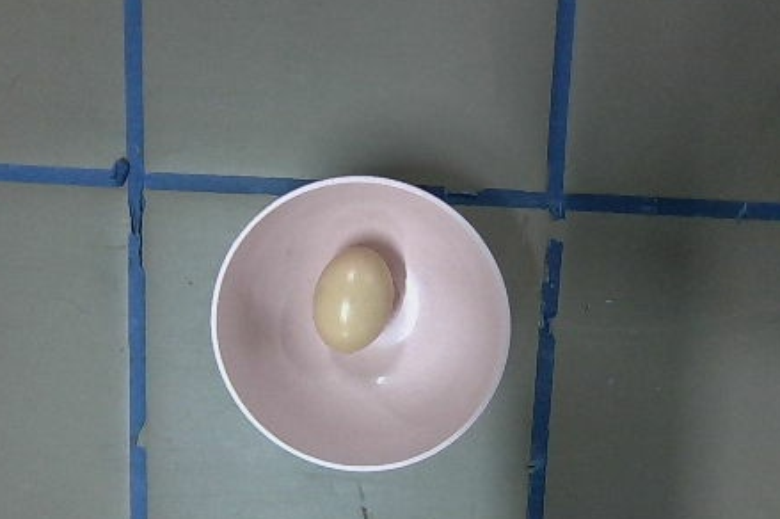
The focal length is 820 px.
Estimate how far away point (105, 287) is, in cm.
47.5
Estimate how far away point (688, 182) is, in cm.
45.6
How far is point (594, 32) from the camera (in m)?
0.444
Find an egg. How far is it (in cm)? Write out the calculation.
Position in the image: (352, 299)
Edge pixels: (320, 333), (388, 265)
Size in the image = √((388 - 320)² + (333 - 265)²) = 96 px
Physical size ≈ 5.1 cm
Depth = focal length · physical size / size in the image = 820 · 5.1 / 96 = 43.6 cm
